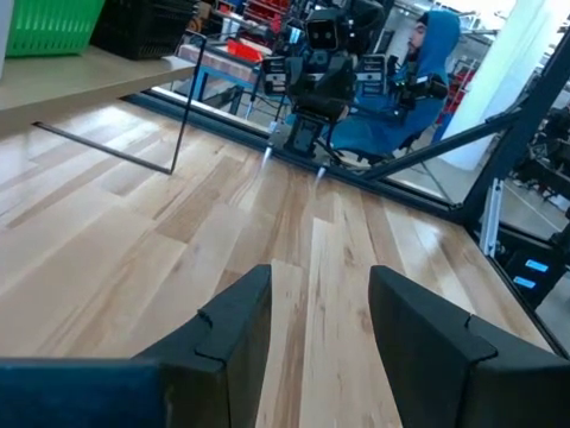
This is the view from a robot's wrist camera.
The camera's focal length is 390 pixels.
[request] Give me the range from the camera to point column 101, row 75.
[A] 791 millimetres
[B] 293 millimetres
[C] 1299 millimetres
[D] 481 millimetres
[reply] [B]
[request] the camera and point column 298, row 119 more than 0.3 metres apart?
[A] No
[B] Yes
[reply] [B]
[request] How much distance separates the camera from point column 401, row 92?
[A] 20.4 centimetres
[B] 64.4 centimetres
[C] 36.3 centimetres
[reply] [B]
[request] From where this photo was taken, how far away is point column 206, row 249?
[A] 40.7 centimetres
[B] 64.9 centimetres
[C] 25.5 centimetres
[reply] [A]
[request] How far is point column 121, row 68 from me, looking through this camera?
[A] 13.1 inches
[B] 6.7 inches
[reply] [A]
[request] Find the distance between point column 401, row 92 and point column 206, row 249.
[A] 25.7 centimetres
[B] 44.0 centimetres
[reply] [B]
